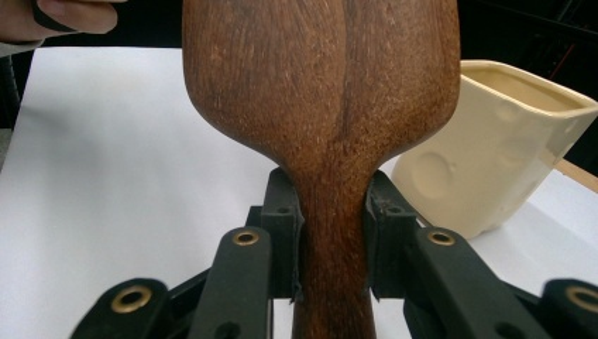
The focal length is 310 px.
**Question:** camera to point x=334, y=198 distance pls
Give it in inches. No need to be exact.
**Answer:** ~3 inches

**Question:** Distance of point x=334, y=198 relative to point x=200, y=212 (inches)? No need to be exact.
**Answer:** ~6 inches

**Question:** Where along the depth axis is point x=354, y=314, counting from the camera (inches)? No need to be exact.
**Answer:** ~3 inches

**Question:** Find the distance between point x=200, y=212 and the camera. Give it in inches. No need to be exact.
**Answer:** ~8 inches

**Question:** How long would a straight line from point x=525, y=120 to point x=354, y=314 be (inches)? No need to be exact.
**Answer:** ~6 inches

